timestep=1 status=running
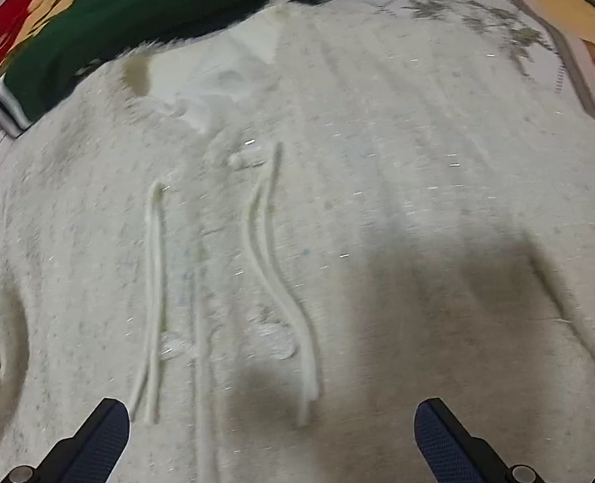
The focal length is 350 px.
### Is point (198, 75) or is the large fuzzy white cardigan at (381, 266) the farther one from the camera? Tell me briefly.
That would be point (198, 75).

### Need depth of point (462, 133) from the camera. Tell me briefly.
Looks like 22 centimeters.

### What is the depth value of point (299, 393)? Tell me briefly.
The depth is 19 centimeters.

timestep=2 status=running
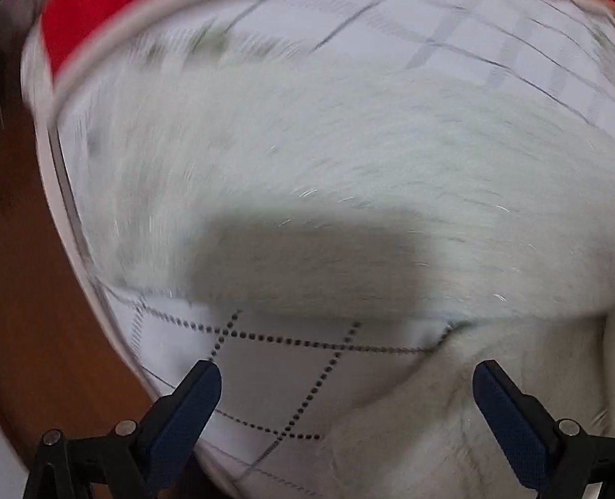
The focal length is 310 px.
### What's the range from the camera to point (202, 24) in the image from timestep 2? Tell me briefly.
It's 17 centimeters away.

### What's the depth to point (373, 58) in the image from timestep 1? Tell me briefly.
26 centimeters from the camera.

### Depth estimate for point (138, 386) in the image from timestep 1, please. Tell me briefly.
I'd say 20 centimeters.

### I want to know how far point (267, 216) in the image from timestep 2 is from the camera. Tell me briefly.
I'd estimate 16 centimeters.

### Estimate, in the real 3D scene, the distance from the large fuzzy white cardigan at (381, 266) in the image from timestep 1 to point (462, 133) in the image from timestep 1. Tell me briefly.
Best guess: 12 centimeters.

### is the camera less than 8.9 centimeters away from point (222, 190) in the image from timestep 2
No

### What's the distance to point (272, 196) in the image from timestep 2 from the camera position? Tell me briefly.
The camera is 17 centimeters from point (272, 196) in the image from timestep 2.

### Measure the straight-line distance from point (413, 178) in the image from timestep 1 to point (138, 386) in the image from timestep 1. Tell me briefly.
23 centimeters

